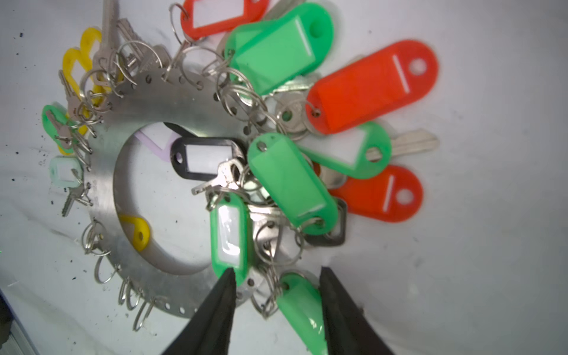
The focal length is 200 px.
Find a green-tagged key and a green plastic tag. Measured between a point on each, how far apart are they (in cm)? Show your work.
Green-tagged key: pixel (285, 47), depth ≈ 8.4 cm
Green plastic tag: pixel (229, 216), depth ≈ 9.9 cm
Difference in the image plane ≈ 7.5 cm
Depth difference = 9.9 − 8.4 = 1.5 cm
Total distance = √(difference in the image plane² + depth difference²) = √(7.5² + 1.5²) = 7.6 cm
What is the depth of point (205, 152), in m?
0.105
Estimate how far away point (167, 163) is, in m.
0.124
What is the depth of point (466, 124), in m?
0.072
